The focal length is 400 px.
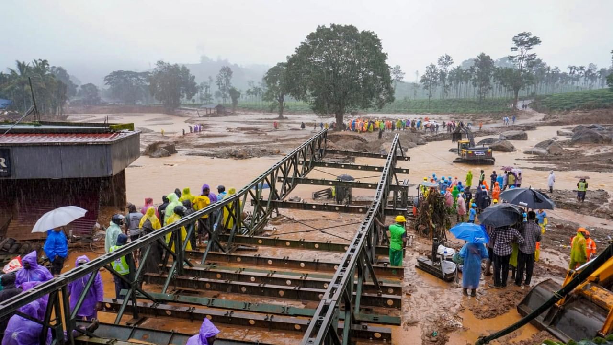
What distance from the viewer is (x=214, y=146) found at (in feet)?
116

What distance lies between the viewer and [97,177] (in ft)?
33.7

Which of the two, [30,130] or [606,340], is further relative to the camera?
[30,130]

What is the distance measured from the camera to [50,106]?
63625 millimetres

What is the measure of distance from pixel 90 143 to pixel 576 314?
10510 mm

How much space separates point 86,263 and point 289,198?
13.2m

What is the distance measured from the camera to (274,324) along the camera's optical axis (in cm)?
500

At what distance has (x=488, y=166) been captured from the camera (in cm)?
2727

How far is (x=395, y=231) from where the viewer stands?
7914 mm

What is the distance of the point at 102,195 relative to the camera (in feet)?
45.0

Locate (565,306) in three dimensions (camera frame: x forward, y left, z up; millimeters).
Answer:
(5965, -3895, -2018)

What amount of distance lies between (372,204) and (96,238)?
836 cm

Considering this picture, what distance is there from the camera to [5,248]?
10.2 meters

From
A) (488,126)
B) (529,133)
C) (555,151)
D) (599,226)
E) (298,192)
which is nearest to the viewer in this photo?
(599,226)

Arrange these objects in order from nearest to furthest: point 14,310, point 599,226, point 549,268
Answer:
point 14,310 → point 549,268 → point 599,226

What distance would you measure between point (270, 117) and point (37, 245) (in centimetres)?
6579

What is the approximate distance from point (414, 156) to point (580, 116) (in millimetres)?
36107

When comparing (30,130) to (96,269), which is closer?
(96,269)

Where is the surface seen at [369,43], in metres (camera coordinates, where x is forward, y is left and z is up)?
(41.25, -6.54, 13.41)

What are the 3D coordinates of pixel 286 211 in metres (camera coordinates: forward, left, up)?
(15.05, 0.77, -1.48)

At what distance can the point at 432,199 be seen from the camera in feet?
36.8

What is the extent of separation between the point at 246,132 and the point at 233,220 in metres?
39.8
